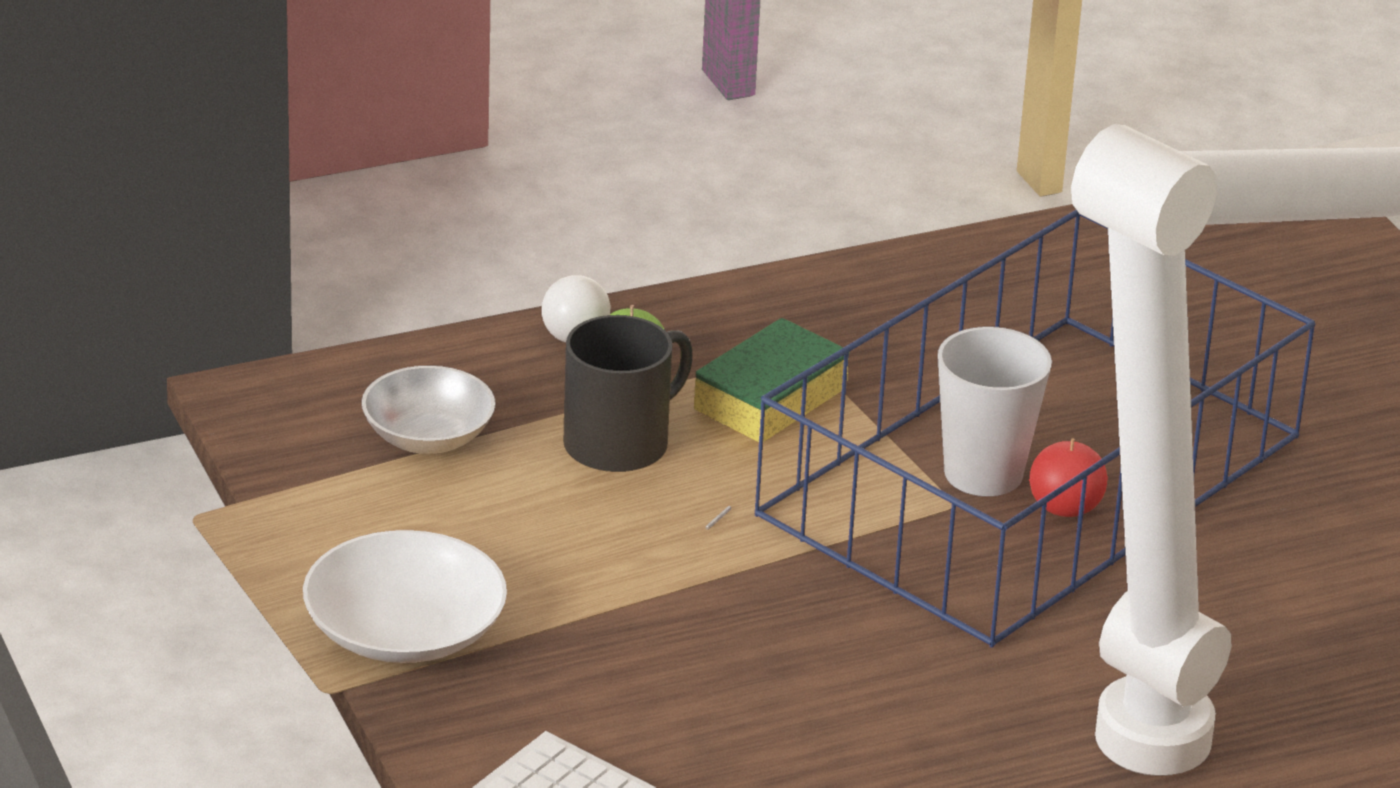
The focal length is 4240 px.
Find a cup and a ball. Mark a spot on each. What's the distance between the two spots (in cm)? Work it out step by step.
Cup: at (990, 406), depth ~ 329.5 cm
Ball: at (573, 304), depth ~ 347.8 cm
Offset in the image plane ~ 34.0 cm
Depth offset = 347.8 - 329.5 = 18.3 cm
Total distance = sqrt(offset in the image plane**2 + depth offset**2) = sqrt(34.0**2 + 18.3**2) = 38.6 cm
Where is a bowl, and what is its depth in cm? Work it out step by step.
Location: (404, 595)
Opposite edges: (303, 596), (505, 596)
Size in the image = 505 - 303 = 202 px
Physical size ~ 15.1 cm
Distance = focal length * physical size / size in the image = 4240 * 15.1 / 202 = 317.0 cm
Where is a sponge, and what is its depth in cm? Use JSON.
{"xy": [763, 372], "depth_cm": 342.1}
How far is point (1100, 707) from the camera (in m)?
3.087
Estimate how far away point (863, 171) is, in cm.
545.9
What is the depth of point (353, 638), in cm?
316.1
